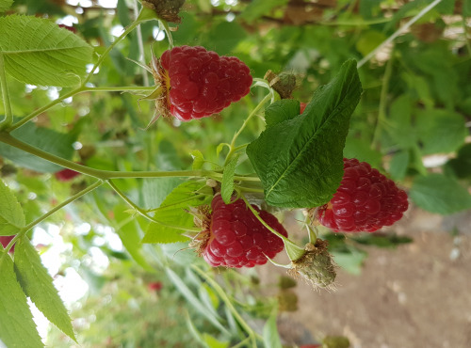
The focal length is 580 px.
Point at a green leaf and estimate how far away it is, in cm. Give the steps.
Pixel: (307, 147)
Endpoints: (273, 205), (354, 62)
Apparent size = sqrt((354 - 273)^2 + (205 - 62)^2) = 164 px
Real size ≈ 3.8 cm
Distance = focal length * real size / apparent size = 580 * 3.8 / 164 = 13.4 cm
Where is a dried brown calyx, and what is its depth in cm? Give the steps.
Pixel: (161, 88)
Endpoints: (155, 56), (164, 117)
Apparent size = sqrt((164 - 155)^2 + (117 - 56)^2) = 62 px
Real size ≈ 1.7 cm
Distance = focal length * real size / apparent size = 580 * 1.7 / 62 = 15.9 cm
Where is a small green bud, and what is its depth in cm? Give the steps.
Pixel: (316, 265)
Endpoints: (306, 244), (328, 289)
Apparent size = sqrt((328 - 306)^2 + (289 - 244)^2) = 50 px
Real size ≈ 1.3 cm
Distance = focal length * real size / apparent size = 580 * 1.3 / 50 = 15.1 cm
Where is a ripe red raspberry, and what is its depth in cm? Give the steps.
Pixel: (199, 82)
Endpoints: (156, 83), (251, 80)
Apparent size = sqrt((251 - 156)^2 + (83 - 80)^2) = 95 px
Real size ≈ 2.7 cm
Distance = focal length * real size / apparent size = 580 * 2.7 / 95 = 16.5 cm
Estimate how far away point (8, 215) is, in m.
0.168
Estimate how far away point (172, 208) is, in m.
0.172
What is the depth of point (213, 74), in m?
0.163
